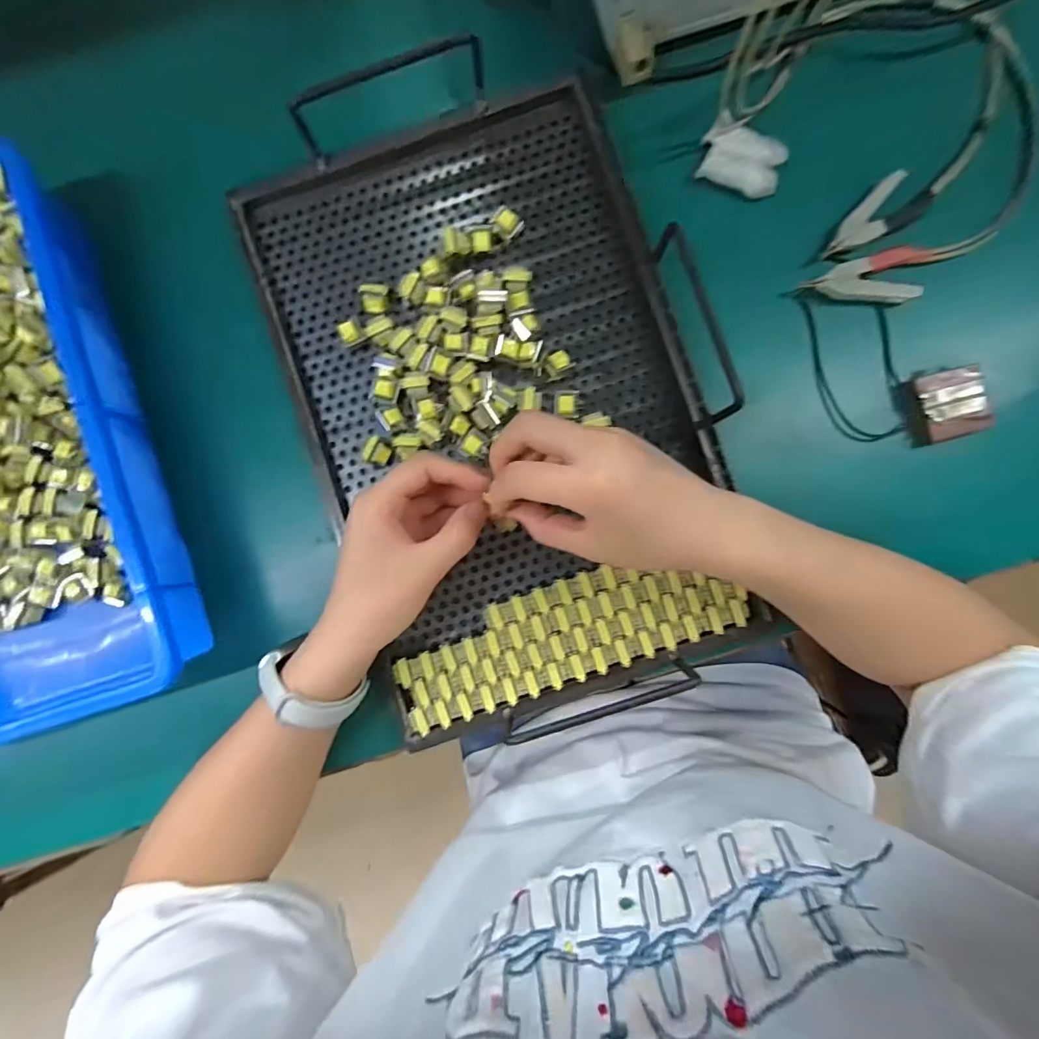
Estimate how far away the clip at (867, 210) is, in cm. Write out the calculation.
Opposite edges: (824, 245), (907, 177)
Real size ≈ 7.8 cm
Apparent size = √((907 − 824)² + (245 − 177)²) = 107 px
Focal length ≈ 470 px
Distance from the camera = focal length × real size / apparent size = 470 × 7.8 / 107 = 34.3 cm
